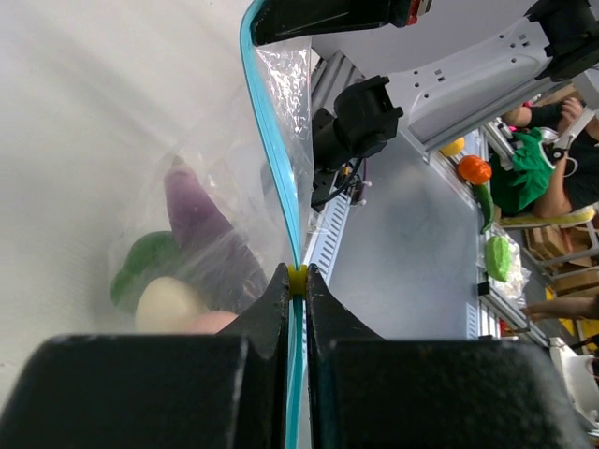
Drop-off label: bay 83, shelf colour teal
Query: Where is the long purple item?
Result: It is inside the clear plastic bag, next to a dark green item.
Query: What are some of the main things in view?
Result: Clear bag, toy-like produce, robot arms, a person
Query: Work out which of the small yellow slider at pixel (297,277) and the green pepper at pixel (143,265) is closer to the camera. Use a full sentence.
Result: From the camera's viewpoint, the closer of the small yellow slider at pixel (297,277) and the green pepper at pixel (143,265) is the small yellow slider.
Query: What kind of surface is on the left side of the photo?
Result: It is a plain, smooth, pale grey or whitish surface.
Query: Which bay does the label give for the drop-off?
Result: Bay 83
